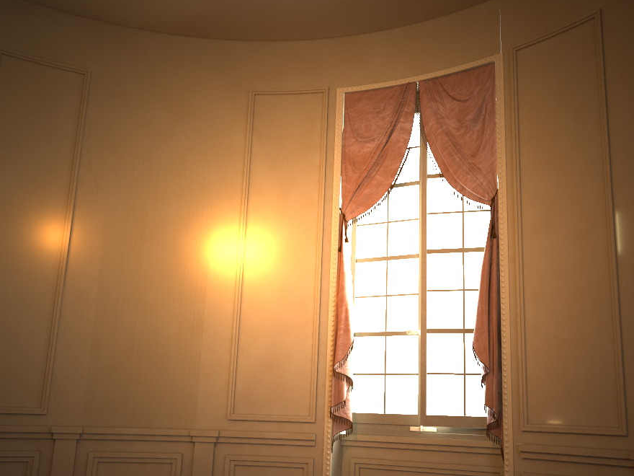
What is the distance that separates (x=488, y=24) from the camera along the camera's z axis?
5041 mm

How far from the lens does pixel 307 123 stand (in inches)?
219

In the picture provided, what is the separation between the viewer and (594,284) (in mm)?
3977

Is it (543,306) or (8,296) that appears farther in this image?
(8,296)

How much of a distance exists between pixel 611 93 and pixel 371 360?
103 inches

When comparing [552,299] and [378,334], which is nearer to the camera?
[552,299]

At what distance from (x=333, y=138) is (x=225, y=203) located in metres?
1.07

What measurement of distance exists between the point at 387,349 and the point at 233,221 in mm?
1660

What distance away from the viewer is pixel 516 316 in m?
4.32

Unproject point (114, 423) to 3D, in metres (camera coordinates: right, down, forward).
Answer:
(-1.55, 1.42, 4.90)

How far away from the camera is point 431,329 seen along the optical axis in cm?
479

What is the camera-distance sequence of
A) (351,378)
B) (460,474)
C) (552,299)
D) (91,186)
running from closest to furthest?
(552,299) < (460,474) < (351,378) < (91,186)

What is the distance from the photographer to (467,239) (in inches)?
193

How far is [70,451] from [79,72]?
304 cm

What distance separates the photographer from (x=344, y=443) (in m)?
4.98

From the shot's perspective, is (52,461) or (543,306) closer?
(543,306)

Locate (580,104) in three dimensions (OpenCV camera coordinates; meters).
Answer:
(1.80, -0.91, 4.33)

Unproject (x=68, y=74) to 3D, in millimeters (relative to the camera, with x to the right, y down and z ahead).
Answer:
(-2051, -1346, 5467)

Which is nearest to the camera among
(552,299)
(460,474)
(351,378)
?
(552,299)

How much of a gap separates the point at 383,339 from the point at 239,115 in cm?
230

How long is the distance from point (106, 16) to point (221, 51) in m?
0.98

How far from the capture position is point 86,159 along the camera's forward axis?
5353 millimetres

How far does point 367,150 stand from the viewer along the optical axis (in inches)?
208
